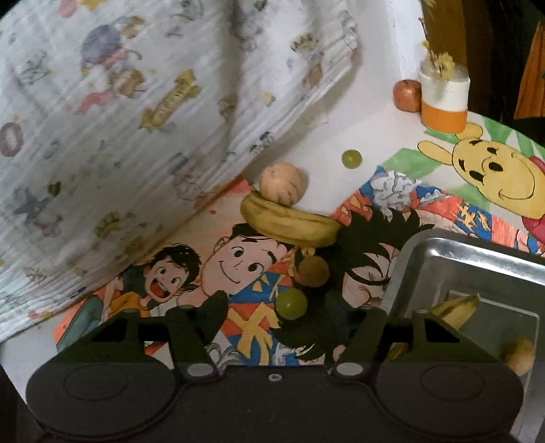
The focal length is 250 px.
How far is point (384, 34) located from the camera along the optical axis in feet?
1.04

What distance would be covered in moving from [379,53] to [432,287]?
0.40m

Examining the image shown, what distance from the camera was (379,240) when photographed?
23.3 cm

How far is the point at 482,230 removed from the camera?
0.622 feet

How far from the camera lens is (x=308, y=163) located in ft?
1.12

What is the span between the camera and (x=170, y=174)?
24.9cm

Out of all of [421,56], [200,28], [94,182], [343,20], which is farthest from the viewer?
[421,56]

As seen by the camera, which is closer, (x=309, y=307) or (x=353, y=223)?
(x=309, y=307)

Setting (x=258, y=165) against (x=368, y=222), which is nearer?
(x=368, y=222)

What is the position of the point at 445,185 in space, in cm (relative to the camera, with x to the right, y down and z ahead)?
(19.8, -5.8, 24.6)

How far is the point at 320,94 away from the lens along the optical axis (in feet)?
0.97

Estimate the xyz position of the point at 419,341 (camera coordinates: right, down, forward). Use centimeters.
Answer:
(4.2, 3.1, 6.2)

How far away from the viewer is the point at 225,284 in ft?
0.82

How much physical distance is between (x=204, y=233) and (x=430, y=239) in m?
0.25

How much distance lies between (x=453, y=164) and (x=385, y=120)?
0.15 m

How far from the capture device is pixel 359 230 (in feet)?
0.81

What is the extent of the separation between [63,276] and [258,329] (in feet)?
0.80

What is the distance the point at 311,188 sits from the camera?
30.8cm

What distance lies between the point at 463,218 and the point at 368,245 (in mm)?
108

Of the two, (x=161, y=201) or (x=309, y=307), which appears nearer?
(x=309, y=307)

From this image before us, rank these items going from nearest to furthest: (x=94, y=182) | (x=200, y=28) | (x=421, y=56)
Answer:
(x=200, y=28) → (x=94, y=182) → (x=421, y=56)

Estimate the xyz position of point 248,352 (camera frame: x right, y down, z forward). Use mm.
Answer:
(-23, 97, 195)

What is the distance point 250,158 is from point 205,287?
16.0cm
